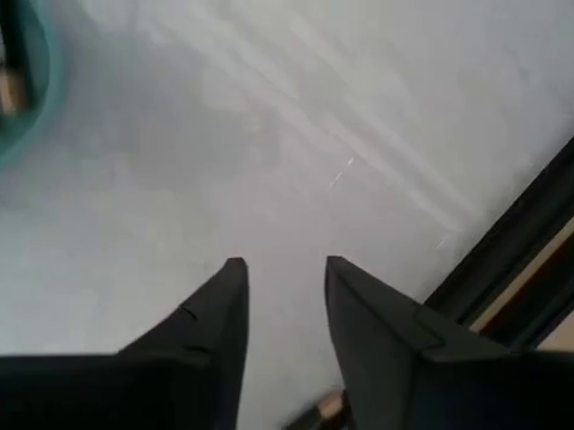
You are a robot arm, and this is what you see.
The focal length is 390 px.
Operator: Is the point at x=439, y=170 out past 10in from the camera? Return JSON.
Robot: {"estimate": false}
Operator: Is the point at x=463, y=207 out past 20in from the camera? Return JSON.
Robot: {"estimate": false}
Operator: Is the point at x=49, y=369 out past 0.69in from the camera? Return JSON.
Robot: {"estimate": true}
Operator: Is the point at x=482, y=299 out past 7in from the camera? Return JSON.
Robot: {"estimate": true}
